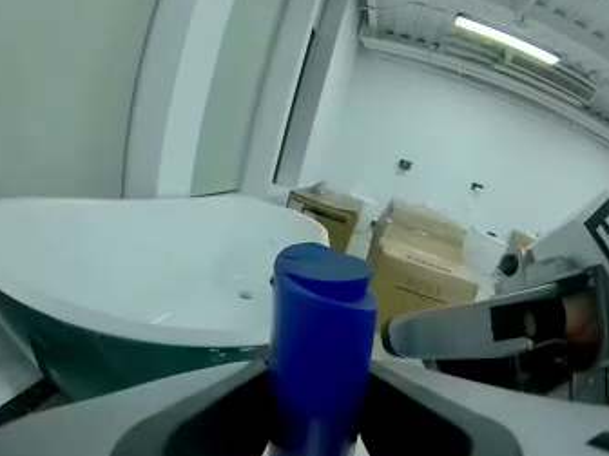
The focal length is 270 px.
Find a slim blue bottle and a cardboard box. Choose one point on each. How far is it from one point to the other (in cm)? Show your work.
Slim blue bottle: pixel (312, 420), depth ~ 9.0 cm
Cardboard box: pixel (336, 210), depth ~ 174.9 cm
Difference across the image ~ 25.0 cm
Depth difference = 174.9 - 9.0 = 165.9 cm
Total distance = sqrt(difference across the image**2 + depth difference**2) = sqrt(25.0**2 + 165.9**2) = 167.8 cm
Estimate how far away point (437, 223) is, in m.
1.763
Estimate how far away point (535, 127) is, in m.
3.212
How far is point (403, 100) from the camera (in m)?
3.594
